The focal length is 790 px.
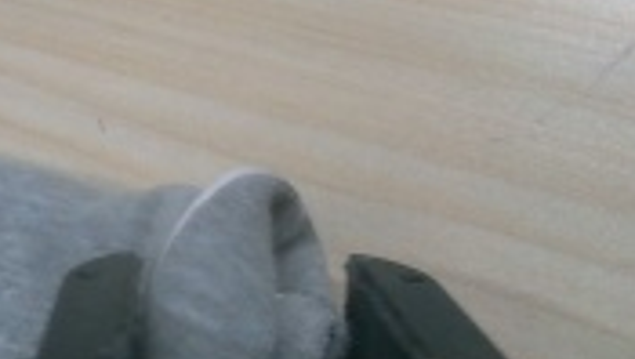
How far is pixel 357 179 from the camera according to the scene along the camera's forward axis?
0.462ft

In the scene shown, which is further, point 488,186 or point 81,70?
point 81,70

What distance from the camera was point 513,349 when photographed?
0.394 ft

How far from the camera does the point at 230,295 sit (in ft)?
0.283

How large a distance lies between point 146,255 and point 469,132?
0.069 m

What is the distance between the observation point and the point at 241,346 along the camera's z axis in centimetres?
8.3

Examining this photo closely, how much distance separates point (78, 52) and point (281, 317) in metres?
0.102

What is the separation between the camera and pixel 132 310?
0.081m

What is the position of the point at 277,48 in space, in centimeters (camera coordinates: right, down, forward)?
(-0.9, -2.6, 16.1)

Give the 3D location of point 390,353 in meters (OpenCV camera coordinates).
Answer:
(0.007, 0.018, 0.083)

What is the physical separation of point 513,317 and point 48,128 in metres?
0.096

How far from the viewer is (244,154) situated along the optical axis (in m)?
0.147

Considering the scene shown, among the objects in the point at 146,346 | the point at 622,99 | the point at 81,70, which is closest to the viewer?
the point at 146,346

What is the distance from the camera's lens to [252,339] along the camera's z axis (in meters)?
0.083

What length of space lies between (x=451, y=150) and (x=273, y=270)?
56 mm

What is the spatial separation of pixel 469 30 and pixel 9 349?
0.105m

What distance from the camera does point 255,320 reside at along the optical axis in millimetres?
85

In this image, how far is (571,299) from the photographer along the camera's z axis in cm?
12.4

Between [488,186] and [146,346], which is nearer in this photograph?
[146,346]

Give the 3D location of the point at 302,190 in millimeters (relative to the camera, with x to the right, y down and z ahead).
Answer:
(-3, 2, 141)

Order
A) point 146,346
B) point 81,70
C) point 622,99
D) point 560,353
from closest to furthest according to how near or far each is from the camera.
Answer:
point 146,346
point 560,353
point 622,99
point 81,70

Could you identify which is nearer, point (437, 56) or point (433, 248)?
point (433, 248)
